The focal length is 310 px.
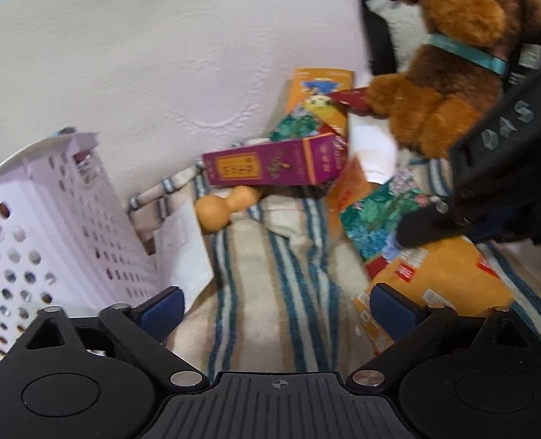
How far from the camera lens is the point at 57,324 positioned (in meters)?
0.077

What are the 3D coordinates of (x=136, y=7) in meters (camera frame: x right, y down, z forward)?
(-0.197, -0.307, 0.341)

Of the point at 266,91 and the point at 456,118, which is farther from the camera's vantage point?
the point at 266,91

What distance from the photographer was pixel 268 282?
243 mm

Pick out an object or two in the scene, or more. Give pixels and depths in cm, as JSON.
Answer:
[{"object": "purple box", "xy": [277, 167], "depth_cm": 30.2}, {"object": "white basket", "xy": [16, 231], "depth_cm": 12.4}]

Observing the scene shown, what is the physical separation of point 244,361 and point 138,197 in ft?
1.070

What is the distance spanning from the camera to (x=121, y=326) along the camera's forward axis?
82mm

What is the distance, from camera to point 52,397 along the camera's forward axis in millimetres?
45

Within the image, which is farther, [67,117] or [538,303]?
[67,117]

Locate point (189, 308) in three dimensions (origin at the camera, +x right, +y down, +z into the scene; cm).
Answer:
(-6.8, 7.3, 24.3)

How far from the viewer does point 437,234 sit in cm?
13.1

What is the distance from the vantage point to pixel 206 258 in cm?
26.2

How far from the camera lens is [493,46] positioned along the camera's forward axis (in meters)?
0.191

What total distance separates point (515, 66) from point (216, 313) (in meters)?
0.358

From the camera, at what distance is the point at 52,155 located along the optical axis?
0.145 metres

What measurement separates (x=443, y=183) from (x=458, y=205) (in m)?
0.134

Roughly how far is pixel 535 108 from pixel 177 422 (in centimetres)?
10.9

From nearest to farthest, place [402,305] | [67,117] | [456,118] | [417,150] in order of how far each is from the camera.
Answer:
[402,305], [456,118], [417,150], [67,117]
